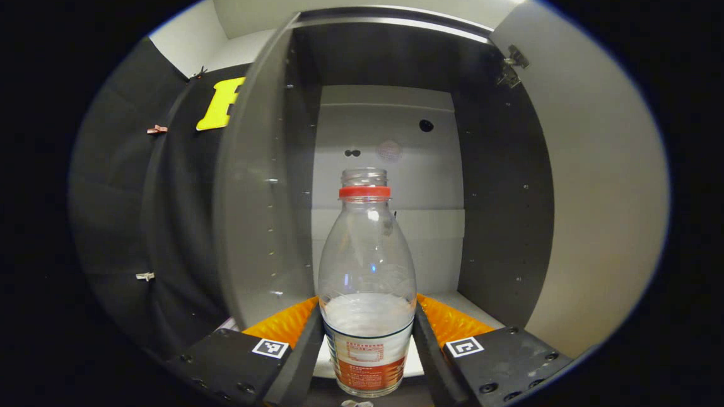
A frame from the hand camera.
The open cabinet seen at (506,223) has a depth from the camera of 11 in.
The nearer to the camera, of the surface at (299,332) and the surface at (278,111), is the surface at (299,332).
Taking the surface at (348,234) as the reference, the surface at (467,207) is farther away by 12 in.
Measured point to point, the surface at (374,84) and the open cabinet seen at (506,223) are 19 in apart.
